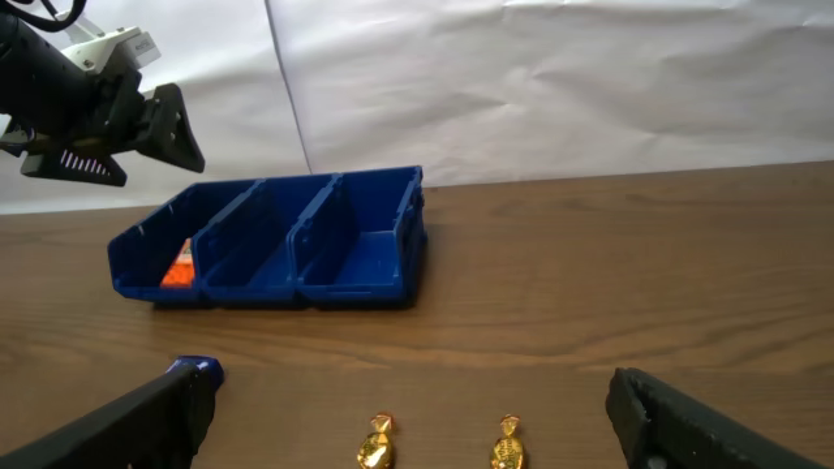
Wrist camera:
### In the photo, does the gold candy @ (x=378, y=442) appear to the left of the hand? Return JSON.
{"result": true}

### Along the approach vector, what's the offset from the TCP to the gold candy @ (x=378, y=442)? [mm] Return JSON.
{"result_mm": 100}

